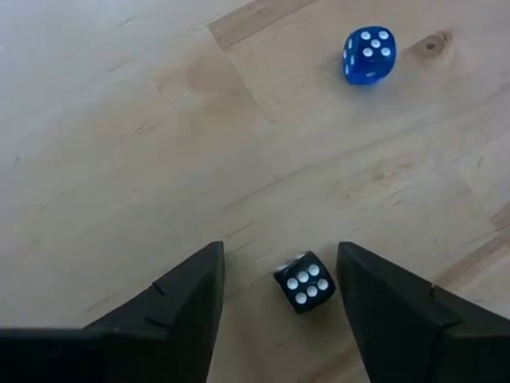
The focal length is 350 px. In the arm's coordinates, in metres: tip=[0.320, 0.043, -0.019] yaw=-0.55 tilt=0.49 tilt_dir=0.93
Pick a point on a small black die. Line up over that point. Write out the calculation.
Small black die: pixel (305, 282)
Going straight down, the gripper lands at: (284, 254)
Error right in the image: about 0.004 m
Error up in the image: about -0.008 m
Image right, in the arm's axes = (cos(yaw), sin(yaw)) = (cos(-0.55), sin(-0.55)) = (0.853, -0.523)
Image up, in the arm's axes = (-sin(yaw), cos(yaw)) = (0.523, 0.853)
Move = error right * image right + error up * image up = 0.004 * (0.853, -0.523) + (-0.008) * (0.523, 0.853) = (-0.001, -0.009) m
Target = tip + move = (0.320, 0.043) + (-0.001, -0.009) = (0.319, 0.034) m
Distance to move = sqrt((-0.001)^2 + (-0.009)^2) = 0.009 m
Lined up to begin with (within 0.02 m)? 0.009 < 0.02, so yes
